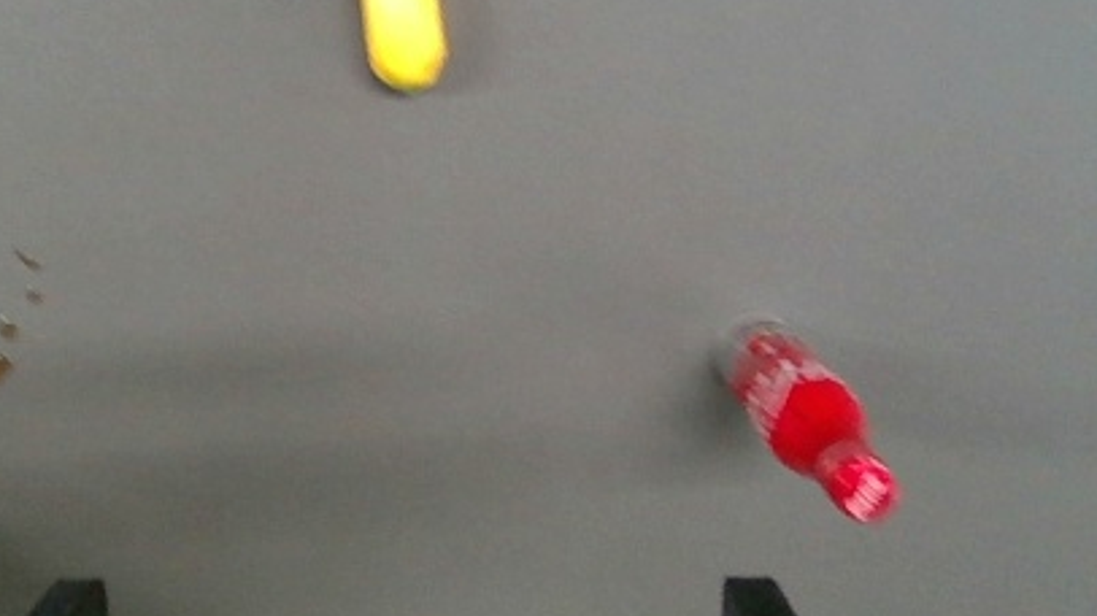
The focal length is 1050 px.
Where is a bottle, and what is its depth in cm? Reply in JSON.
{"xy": [801, 403], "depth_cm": 50.5}
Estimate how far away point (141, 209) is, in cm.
61.0
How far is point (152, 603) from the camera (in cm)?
66.5
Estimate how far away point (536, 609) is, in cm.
66.8
